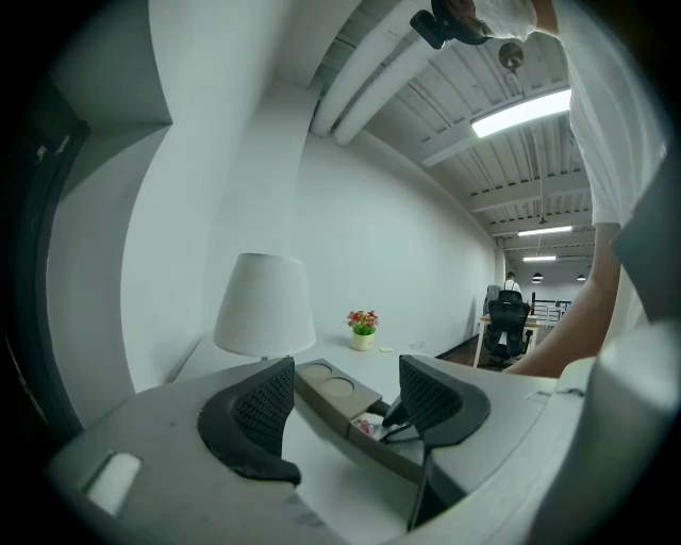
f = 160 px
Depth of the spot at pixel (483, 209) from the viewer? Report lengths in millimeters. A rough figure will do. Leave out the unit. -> 2501
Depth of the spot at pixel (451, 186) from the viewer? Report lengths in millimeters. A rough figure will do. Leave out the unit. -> 2280
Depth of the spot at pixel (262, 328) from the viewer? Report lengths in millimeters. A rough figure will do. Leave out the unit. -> 229
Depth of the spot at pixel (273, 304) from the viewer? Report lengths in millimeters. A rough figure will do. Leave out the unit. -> 248
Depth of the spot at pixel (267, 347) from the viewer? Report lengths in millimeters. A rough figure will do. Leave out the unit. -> 224
